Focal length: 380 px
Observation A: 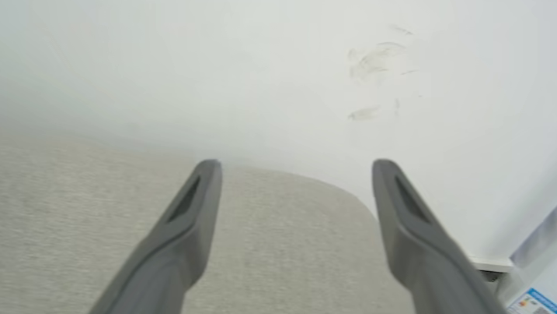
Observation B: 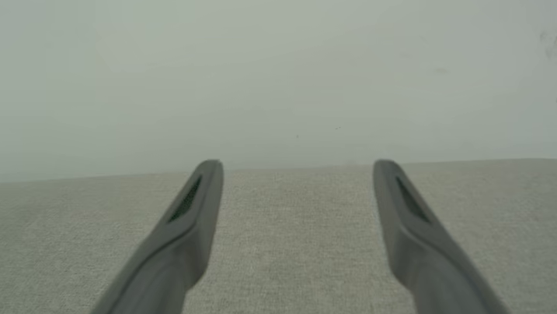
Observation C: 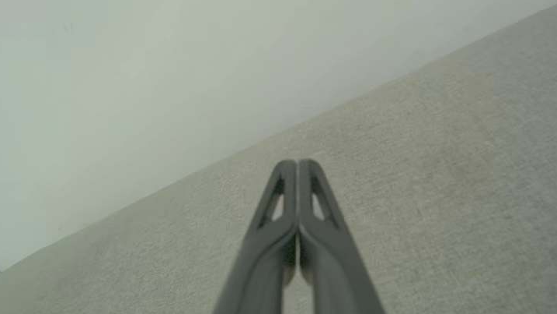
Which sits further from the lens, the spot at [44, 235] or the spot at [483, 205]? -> The spot at [44, 235].
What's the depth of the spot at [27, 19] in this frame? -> Around 62.6 cm.
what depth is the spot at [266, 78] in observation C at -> Around 64.6 cm.
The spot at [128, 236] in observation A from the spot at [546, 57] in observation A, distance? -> Around 65.7 cm.
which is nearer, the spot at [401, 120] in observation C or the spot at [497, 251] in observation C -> The spot at [497, 251] in observation C.
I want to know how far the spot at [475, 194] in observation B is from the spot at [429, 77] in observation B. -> Around 27.2 cm.
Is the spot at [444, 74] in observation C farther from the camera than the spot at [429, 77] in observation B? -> Nope.
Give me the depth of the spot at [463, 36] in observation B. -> Around 56.2 cm.
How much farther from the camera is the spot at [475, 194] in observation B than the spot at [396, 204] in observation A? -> 29.2 cm.
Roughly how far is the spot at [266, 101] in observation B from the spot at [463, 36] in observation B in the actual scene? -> Around 32.6 cm.
